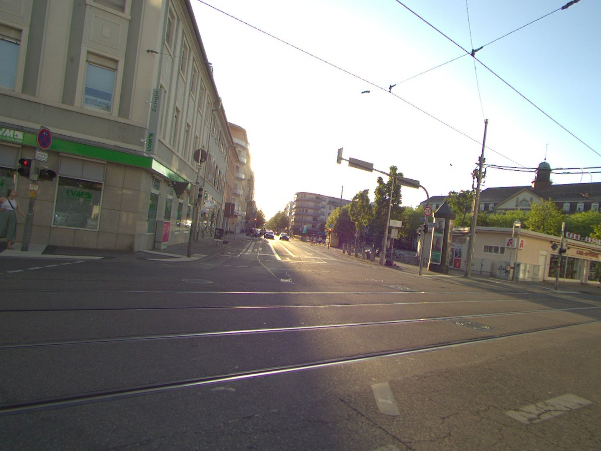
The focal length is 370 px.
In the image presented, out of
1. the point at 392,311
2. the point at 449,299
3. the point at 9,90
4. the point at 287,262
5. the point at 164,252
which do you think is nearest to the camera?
the point at 392,311

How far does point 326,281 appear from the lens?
13542mm

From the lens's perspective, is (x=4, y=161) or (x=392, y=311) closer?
(x=392, y=311)

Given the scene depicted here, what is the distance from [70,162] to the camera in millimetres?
13921

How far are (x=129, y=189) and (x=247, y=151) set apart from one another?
63.6 m

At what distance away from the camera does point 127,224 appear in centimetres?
1501

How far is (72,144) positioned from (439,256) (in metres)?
23.8

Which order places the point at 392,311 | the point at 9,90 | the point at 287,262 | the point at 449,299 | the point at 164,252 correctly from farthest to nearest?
the point at 287,262 > the point at 164,252 > the point at 9,90 > the point at 449,299 > the point at 392,311

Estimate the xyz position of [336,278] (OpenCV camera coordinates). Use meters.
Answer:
(1.50, 2.10, 15.10)

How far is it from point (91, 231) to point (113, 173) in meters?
2.27

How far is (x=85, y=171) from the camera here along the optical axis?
13975mm

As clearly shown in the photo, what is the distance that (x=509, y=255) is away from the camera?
29.5 metres

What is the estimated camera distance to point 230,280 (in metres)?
11.1

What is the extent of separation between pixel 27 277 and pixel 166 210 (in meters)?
12.7

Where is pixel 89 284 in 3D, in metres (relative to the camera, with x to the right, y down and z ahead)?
(-4.45, 1.20, 8.06)

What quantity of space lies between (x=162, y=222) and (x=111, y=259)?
237 inches

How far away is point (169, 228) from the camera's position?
19169 millimetres

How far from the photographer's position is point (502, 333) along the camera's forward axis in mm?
7759

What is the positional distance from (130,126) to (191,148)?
29.9 feet

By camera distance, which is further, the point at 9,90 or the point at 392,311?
the point at 9,90

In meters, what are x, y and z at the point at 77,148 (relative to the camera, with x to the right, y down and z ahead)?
(-7.92, -2.64, 13.74)

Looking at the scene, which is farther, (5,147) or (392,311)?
(5,147)

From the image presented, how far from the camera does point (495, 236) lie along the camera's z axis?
30.8 meters
